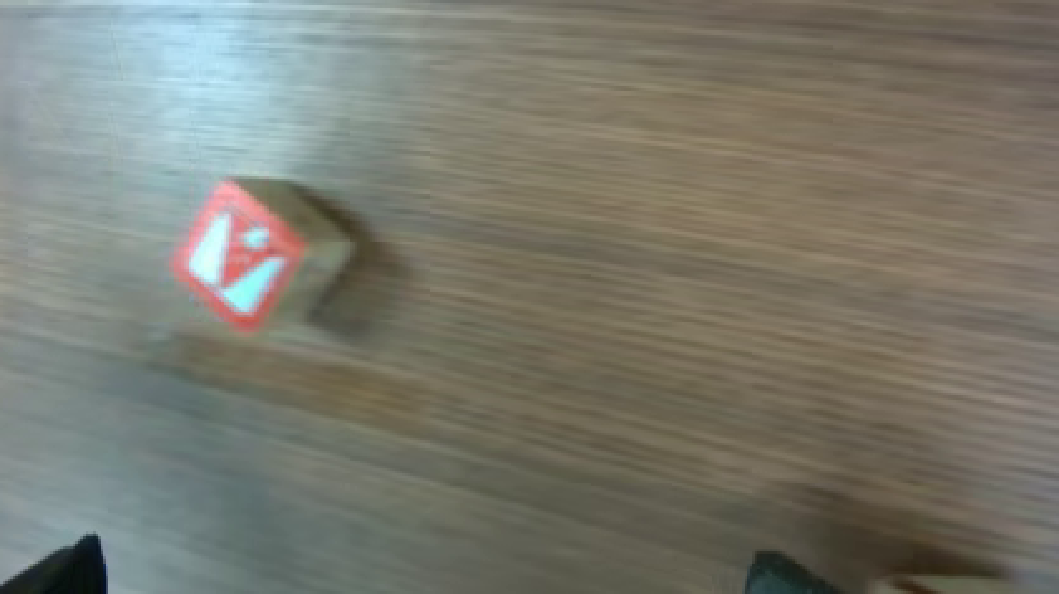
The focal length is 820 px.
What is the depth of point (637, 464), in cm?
21.1
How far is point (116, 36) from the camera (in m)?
0.25
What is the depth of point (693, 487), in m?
0.21
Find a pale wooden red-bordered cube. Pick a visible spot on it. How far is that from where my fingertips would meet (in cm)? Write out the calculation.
Where the fingertips would meet: pixel (420, 590), depth ~ 9.5 cm
Pale wooden red-bordered cube: pixel (260, 257), depth ~ 20.9 cm
Forward = object depth - fingertip depth = 20.9 - 9.5 = 11.4 cm
Right of the fingertips ~ -4.1 cm
Down from the fingertips ~ -4.3 cm
Straight-line distance = sqrt(forward**2 + right**2 + down**2) = sqrt(11.4**2 + (-4.1)**2 + (-4.3)**2) = 12.9 cm
